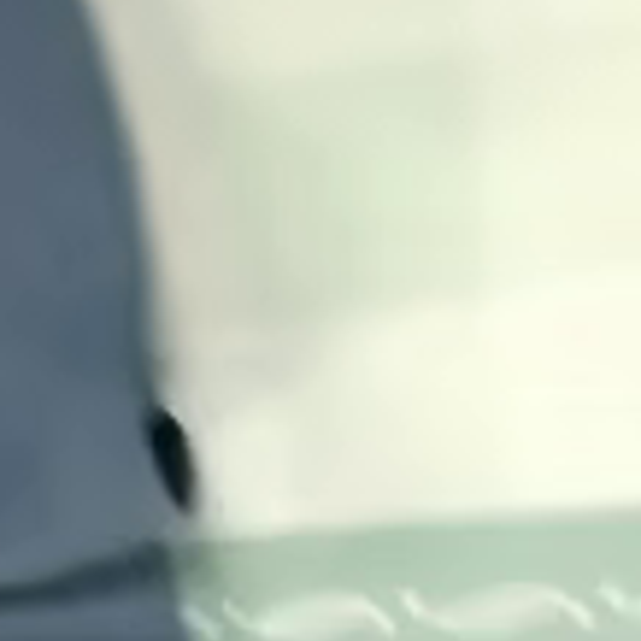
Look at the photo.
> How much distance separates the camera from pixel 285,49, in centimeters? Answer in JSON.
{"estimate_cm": 22.5}
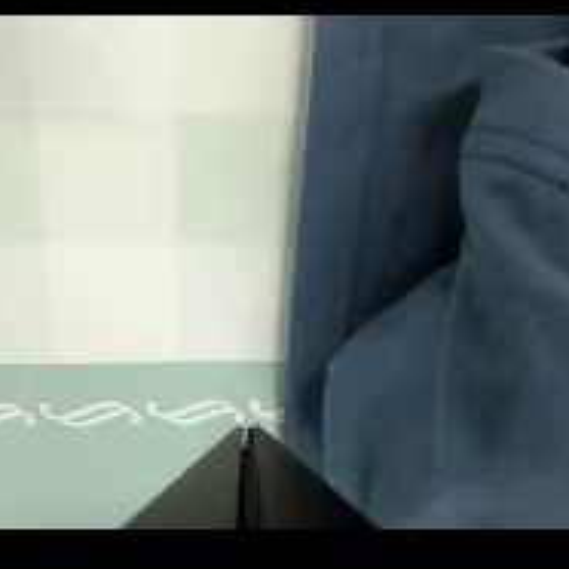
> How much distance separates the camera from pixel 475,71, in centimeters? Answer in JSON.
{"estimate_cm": 22.9}
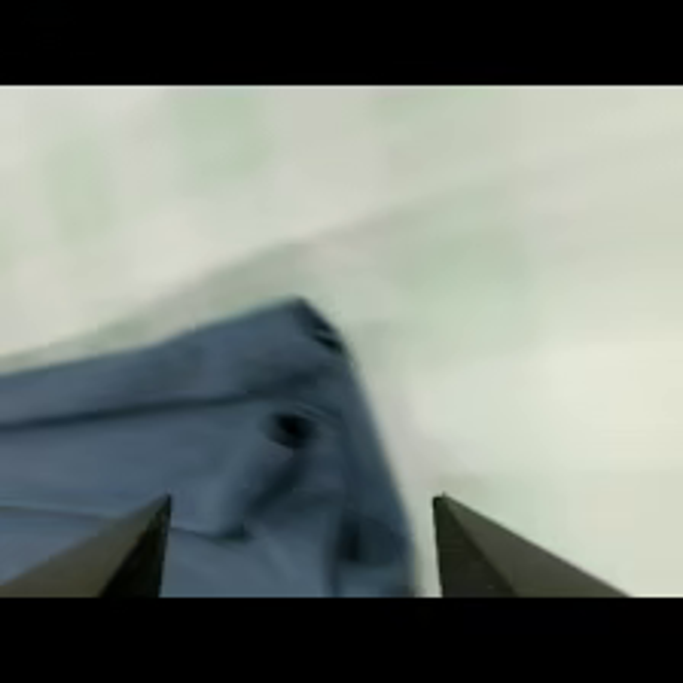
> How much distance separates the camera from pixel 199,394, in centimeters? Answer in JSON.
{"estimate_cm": 28.8}
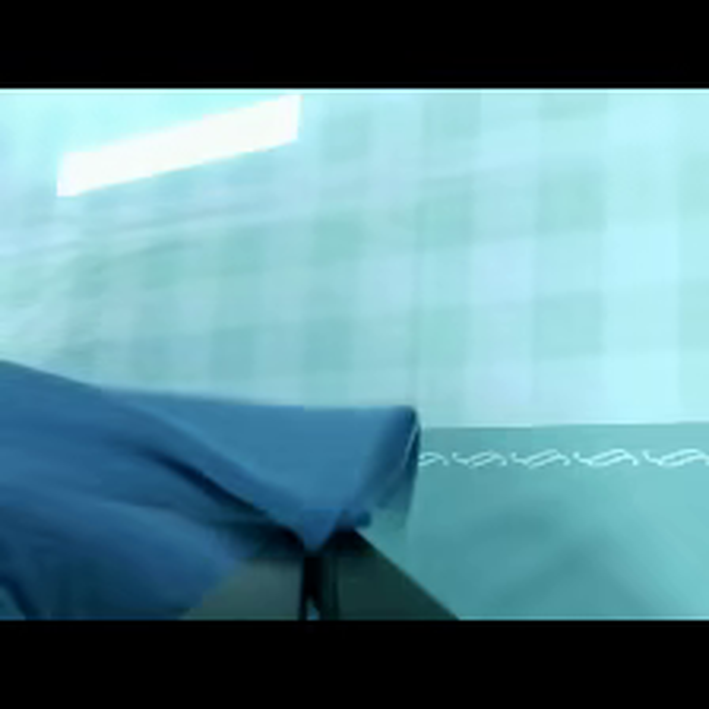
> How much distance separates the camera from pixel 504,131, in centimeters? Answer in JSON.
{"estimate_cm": 47.1}
